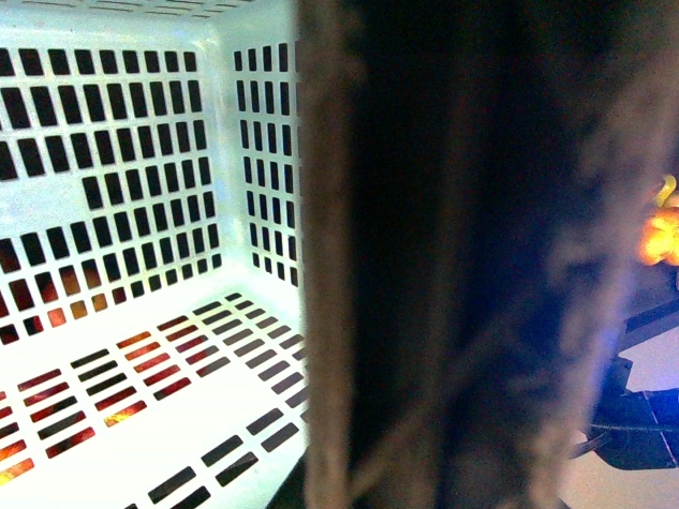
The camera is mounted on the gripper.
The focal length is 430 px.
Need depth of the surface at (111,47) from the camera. Around 0.248 metres.
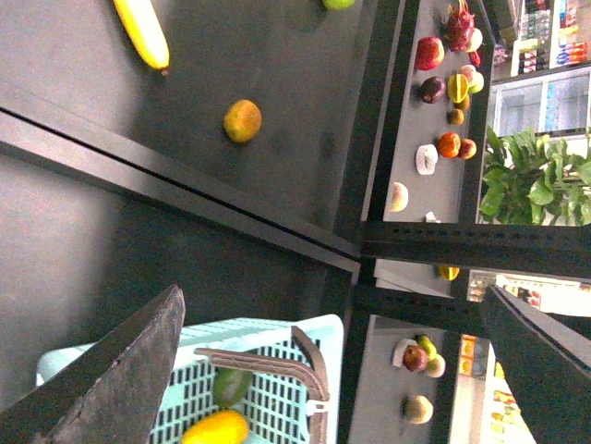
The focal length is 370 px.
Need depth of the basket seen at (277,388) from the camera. Around 0.602 metres.
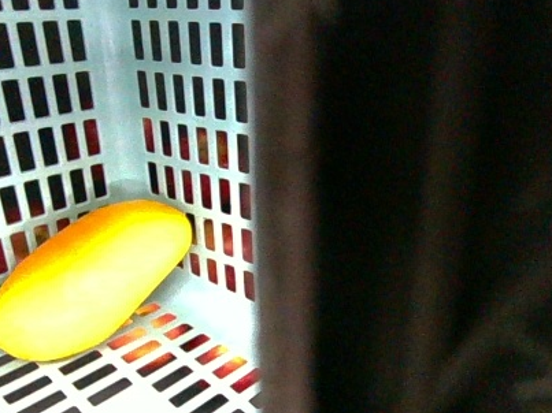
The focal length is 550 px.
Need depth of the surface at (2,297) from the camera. Around 0.258 metres.
